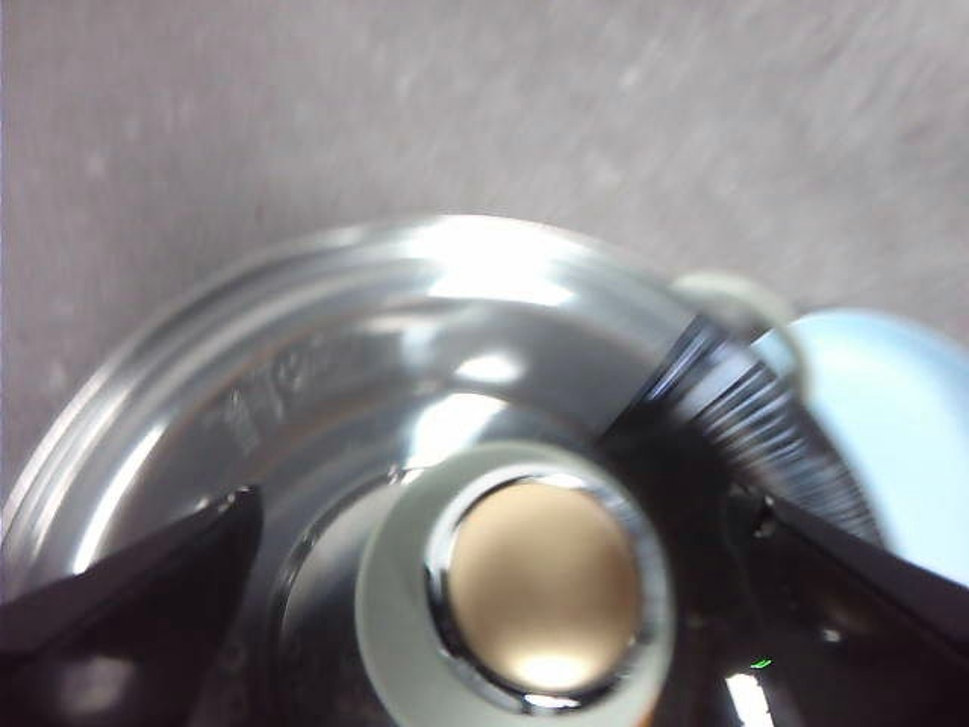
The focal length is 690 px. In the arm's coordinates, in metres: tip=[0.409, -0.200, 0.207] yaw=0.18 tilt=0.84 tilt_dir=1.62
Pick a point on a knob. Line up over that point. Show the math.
Knob: at (523, 582)
Going straight down, the gripper lands at: (490, 513)
Offset right in the image: about 0.007 m
Offset up in the image: about -0.013 m
Image right, in the arm's axes = (cos(yaw), sin(yaw)) = (cos(0.18), sin(0.18)) = (0.984, 0.179)
Image up, in the arm's axes = (-sin(yaw), cos(yaw)) = (-0.179, 0.984)
Move = offset right * image right + offset up * image up = 0.007 * (0.984, 0.179) + (-0.013) * (-0.179, 0.984) = (0.009, -0.012) m
Goal = tip + move = (0.409, -0.200) + (0.009, -0.012) = (0.418, -0.212) m
Distance to move = sqrt(0.009^2 + (-0.012)^2) = 0.015 m
Already lined up (within 0.02 m)? 0.015 < 0.02, so yes
